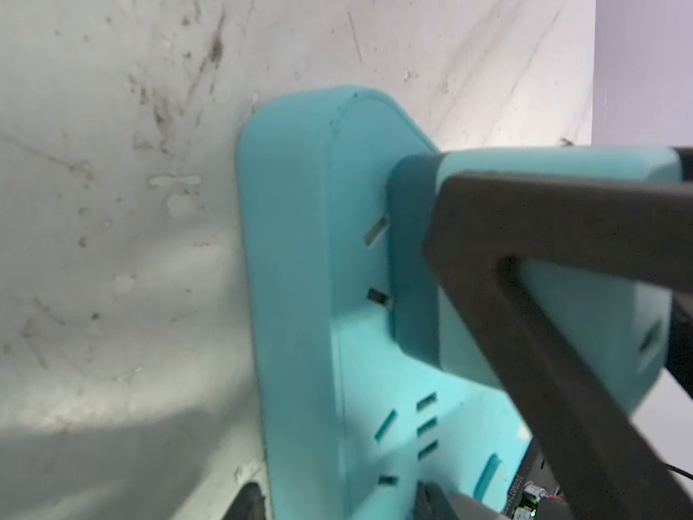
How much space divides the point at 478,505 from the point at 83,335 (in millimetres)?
106

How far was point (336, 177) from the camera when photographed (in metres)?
0.086

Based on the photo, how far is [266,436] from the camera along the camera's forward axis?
0.118 m

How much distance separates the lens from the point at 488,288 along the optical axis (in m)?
0.070

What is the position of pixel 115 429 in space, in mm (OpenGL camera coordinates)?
(-44, -30, -89)

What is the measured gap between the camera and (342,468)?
0.323 ft

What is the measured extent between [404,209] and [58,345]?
6.7 cm

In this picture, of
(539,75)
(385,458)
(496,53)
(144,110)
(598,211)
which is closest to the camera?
(598,211)

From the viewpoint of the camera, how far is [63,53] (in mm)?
74

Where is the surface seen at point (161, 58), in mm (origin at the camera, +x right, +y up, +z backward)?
(-35, 36, -87)

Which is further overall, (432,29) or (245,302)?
(432,29)

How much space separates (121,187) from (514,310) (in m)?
0.071

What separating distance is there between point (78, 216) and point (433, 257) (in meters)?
0.061

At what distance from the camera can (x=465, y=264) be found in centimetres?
7.3

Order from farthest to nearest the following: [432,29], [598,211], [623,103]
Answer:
[623,103]
[432,29]
[598,211]

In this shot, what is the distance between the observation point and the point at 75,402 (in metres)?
0.082

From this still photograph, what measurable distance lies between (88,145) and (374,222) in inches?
2.11

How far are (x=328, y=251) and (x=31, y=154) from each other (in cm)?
5.1

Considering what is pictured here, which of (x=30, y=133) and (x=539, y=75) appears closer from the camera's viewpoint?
(x=30, y=133)

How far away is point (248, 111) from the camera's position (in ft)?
0.345

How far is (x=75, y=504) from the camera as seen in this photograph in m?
0.084

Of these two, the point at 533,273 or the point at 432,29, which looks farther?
the point at 432,29

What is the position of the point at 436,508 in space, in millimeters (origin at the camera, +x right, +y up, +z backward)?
(17, -44, -87)
